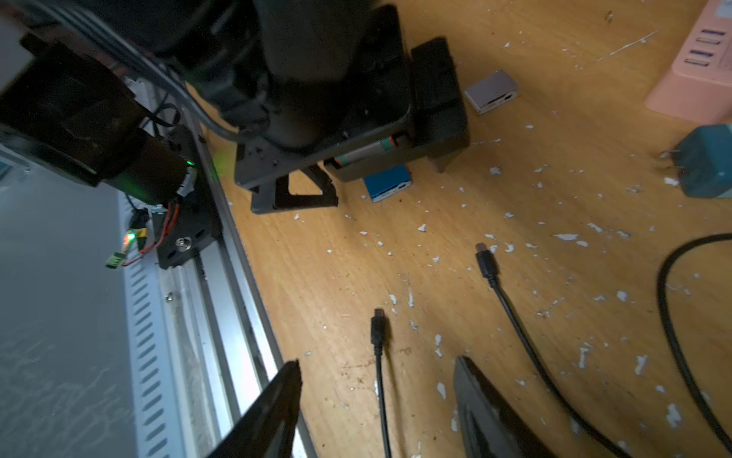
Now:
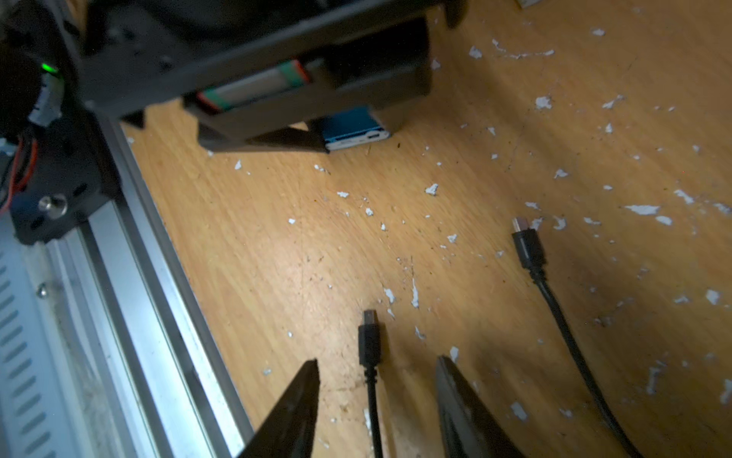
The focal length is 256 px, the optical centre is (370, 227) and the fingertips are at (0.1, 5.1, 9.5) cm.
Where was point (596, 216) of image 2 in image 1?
[534, 242]
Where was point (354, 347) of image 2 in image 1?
[368, 335]
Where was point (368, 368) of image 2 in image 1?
[376, 350]
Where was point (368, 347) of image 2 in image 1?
[376, 333]
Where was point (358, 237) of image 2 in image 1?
[373, 260]
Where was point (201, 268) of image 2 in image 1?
[268, 283]
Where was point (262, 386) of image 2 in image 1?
[304, 364]
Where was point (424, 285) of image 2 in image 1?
[416, 291]
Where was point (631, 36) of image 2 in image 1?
[551, 128]
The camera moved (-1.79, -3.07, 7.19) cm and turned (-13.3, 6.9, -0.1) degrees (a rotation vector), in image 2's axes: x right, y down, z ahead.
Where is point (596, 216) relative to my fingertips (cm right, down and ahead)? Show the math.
Same point in image 1: (534, 242)
Lens distortion: small
With the camera's turn undone = (534, 242) rotated by (13.3, -6.9, 0.1) degrees = (495, 183)
Parallax in x = 495 - 596 = -101 px
Pixels from centre = 495 - 370 = 125 px
Depth = (focal length × move right - pixels from centre × move ahead) / parallax = (256 × (-1.79) - 125 × 7.19) / (-101) = (-458.24 - 898.75) / (-101) = -1356.99 / (-101) = 13.4 cm
Right of the camera = (x - centre x) × depth / focal length = (596 - 370) × 13.4 / 256 = 11.8 cm
Down from the camera = (y - centre y) × depth / focal length = (216 - 227) × 13.4 / 256 = -0.6 cm
Offset = (right, down, depth) - fingertips = (11.8, -0.6, 13.4) - (0.1, 5.1, 9.5) = (11.7, -5.7, 3.9) cm
If I closed now, would that point be between the fingertips? no
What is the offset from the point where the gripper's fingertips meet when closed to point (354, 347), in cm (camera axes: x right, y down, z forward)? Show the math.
Same point in image 1: (368, 335)
Lens distortion: small
With the camera's turn undone = (368, 335) rotated by (13.3, -6.9, 0.1) degrees = (338, 271)
Parallax in y = 271 - 347 = -76 px
Pixels from centre = 271 - 227 = 44 px
Depth = (focal length × move down - pixels from centre × move ahead) / parallax = (256 × (-3.07) - 44 × 7.19) / (-76) = (-785.92 - 316.36) / (-76) = -1102.28 / (-76) = 14.5 cm
Right of the camera ≈ -0.9 cm
Down from the camera ≈ 6.4 cm
Offset = (right, down, depth) - fingertips = (-0.9, 6.4, 14.5) - (0.1, 5.1, 9.5) = (-1.0, 1.3, 5.0) cm
If I closed now, would that point be between the fingertips? no
